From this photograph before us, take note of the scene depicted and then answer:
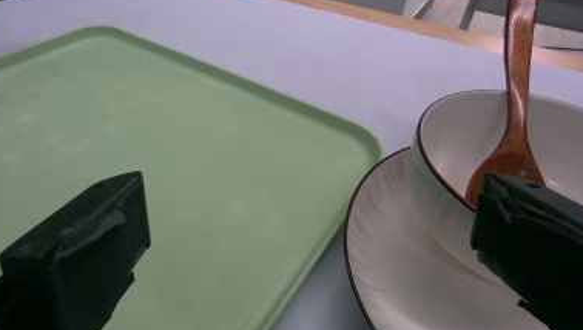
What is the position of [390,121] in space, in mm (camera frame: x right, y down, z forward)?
(87, -38, 295)

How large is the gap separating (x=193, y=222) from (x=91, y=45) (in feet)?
0.953

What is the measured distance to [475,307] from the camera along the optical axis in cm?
17.5

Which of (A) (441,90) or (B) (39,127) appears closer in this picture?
(B) (39,127)

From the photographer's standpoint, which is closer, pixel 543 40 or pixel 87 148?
pixel 87 148

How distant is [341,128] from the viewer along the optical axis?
27.4 cm

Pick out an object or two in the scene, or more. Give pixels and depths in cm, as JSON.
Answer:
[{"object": "tray", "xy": [145, 147], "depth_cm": 25.7}, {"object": "plate", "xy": [417, 272], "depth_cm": 18.8}, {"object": "spoon", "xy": [515, 117], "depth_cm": 18.9}]

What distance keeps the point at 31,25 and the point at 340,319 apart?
1.630 feet

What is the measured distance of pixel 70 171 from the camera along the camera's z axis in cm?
23.6

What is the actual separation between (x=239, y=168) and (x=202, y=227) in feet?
0.179

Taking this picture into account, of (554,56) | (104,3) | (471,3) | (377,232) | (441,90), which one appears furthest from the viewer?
(471,3)

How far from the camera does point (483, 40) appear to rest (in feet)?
1.517

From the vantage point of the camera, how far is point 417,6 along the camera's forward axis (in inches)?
74.22

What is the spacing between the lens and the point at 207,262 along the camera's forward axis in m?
0.190

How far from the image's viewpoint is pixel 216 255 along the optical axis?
0.637ft

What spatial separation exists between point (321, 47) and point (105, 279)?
369 mm

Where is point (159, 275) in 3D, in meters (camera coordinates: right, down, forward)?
(-0.073, 0.061, 0.184)

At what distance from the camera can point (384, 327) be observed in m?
0.156
